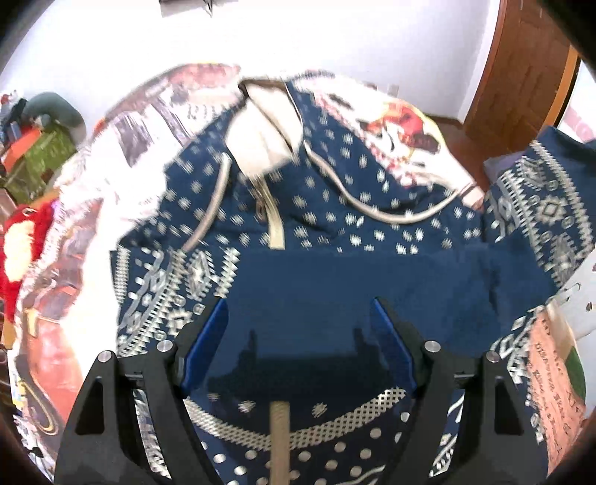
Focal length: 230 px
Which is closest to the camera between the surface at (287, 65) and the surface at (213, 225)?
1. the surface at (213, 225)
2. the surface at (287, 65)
1

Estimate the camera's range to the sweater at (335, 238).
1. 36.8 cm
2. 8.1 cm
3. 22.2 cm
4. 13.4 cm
3

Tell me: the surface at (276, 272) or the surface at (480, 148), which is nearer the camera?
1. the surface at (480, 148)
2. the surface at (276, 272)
2

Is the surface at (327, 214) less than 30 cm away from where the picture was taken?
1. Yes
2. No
1

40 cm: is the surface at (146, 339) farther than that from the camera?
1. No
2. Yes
1

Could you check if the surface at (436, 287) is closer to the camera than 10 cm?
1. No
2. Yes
1

